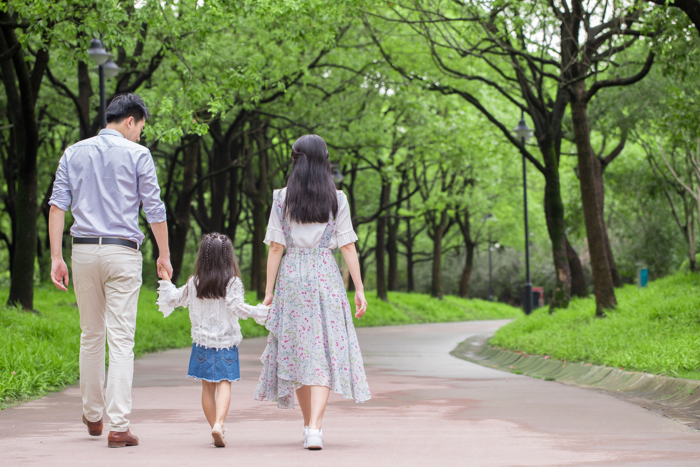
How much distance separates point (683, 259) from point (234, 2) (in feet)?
71.4

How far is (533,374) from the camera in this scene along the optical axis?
35.4ft

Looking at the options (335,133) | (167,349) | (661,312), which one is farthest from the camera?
(335,133)

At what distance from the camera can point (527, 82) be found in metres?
16.9

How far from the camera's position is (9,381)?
7007 mm

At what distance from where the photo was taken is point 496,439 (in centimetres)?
516

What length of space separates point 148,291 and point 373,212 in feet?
58.7

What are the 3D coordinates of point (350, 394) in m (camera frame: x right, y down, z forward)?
(0.01, 1.07, 4.93)

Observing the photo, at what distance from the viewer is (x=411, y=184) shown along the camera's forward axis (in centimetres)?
4053

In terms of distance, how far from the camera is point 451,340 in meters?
19.8

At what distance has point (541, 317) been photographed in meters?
15.8

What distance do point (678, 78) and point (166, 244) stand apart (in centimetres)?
1460

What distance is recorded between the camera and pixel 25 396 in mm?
7132

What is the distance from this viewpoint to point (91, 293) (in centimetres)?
478

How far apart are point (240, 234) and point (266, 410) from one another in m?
41.8

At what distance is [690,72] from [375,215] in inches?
627

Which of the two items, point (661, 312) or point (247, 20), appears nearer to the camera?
point (661, 312)

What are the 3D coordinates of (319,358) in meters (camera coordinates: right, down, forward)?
(-0.20, 0.82, 4.87)

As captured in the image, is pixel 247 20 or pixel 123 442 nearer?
pixel 123 442

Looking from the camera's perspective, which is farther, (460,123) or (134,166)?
(460,123)

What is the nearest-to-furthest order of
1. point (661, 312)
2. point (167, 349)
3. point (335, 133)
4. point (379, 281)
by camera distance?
point (661, 312) → point (167, 349) → point (335, 133) → point (379, 281)

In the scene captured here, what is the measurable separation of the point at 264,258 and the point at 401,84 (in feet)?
23.5

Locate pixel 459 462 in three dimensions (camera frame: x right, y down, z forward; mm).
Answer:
(633, 1323, 4296)
